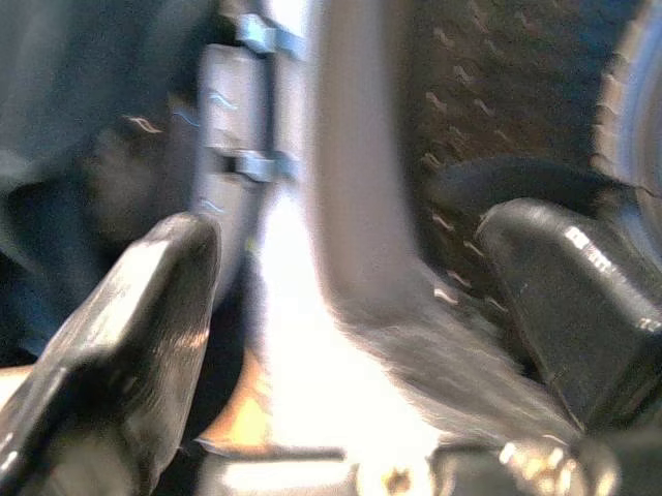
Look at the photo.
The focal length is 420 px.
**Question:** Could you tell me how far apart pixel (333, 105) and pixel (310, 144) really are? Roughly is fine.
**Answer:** 1 inch

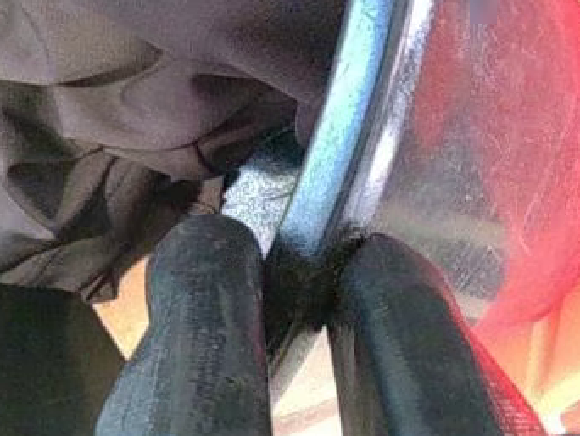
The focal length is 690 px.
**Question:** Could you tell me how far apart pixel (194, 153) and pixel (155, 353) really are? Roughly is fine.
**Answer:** 6 inches

